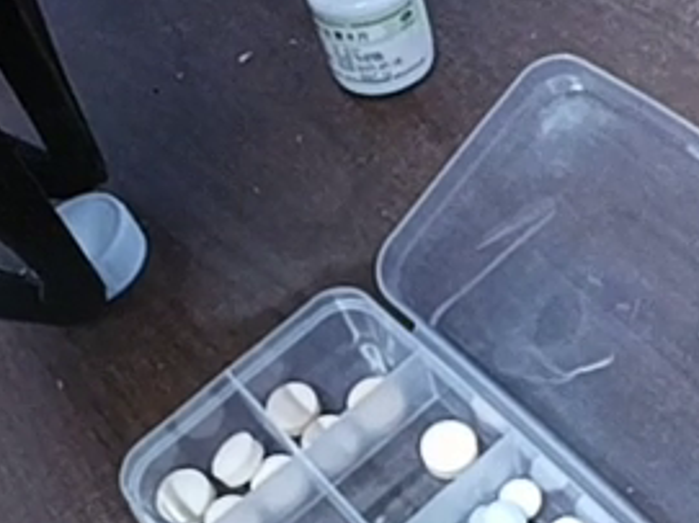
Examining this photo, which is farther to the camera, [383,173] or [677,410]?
[383,173]

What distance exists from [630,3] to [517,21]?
1.35 inches

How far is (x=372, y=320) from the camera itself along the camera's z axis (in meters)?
0.190

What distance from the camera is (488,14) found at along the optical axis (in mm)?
252

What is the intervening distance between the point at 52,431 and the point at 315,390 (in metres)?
0.066

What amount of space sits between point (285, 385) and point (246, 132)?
85 millimetres

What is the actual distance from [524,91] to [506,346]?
0.068 metres

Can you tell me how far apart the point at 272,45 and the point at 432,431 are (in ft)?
0.474

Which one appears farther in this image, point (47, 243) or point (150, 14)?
point (150, 14)

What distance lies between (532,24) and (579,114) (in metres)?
0.042

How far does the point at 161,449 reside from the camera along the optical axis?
0.187m

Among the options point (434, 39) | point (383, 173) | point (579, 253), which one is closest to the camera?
point (579, 253)

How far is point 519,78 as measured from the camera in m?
0.232

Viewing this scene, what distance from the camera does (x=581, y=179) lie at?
0.205 m

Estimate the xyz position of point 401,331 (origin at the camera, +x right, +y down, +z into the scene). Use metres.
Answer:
(0.011, 0.014, 0.180)

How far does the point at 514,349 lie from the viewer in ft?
0.598

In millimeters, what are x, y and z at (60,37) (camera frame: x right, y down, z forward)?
(-104, -84, 302)

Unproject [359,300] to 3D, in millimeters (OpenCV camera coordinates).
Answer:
(2, 9, 196)

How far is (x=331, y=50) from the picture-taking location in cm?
23.1

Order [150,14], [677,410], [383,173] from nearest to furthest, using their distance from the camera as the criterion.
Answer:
[677,410], [383,173], [150,14]

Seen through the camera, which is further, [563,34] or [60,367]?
[563,34]

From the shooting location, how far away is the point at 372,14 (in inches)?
8.51

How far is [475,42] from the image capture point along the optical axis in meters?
0.245
